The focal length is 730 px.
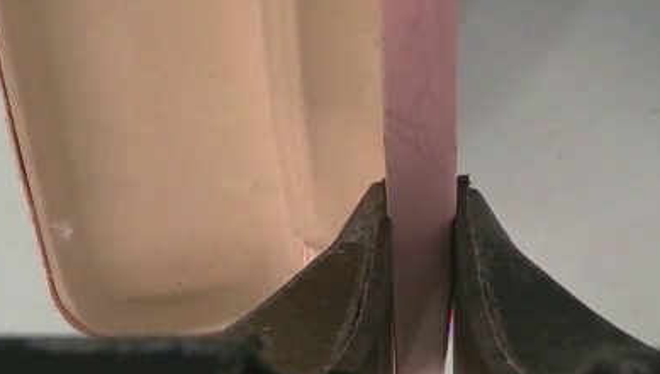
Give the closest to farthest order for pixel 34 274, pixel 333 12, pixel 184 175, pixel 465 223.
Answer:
1. pixel 465 223
2. pixel 333 12
3. pixel 184 175
4. pixel 34 274

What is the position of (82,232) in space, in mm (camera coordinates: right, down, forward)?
(-68, 12, 218)

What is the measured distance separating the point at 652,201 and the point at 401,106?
0.124m

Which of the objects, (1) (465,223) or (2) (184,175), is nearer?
(1) (465,223)

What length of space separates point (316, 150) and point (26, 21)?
8.0cm

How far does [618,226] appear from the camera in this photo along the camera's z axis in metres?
0.208

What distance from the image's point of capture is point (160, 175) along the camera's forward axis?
20.5 cm

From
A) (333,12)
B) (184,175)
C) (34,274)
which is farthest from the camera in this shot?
(34,274)

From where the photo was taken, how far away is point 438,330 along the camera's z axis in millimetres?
127

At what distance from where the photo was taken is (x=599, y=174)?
202 mm

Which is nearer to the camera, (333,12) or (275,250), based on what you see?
(333,12)

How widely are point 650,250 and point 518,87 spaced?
0.216 ft

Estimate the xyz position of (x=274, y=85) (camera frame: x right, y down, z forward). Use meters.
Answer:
(-0.014, -0.026, 0.191)

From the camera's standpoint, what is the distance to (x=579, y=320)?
8.2 centimetres

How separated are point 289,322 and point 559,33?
135mm

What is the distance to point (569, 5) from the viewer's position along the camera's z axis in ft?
0.607

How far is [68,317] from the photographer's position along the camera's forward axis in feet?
0.749

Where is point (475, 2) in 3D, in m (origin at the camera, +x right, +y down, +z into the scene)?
(0.039, -0.049, 0.187)

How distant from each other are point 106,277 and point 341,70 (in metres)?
0.093

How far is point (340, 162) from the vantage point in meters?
0.195

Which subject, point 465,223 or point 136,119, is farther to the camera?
point 136,119

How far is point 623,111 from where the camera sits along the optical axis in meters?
0.195
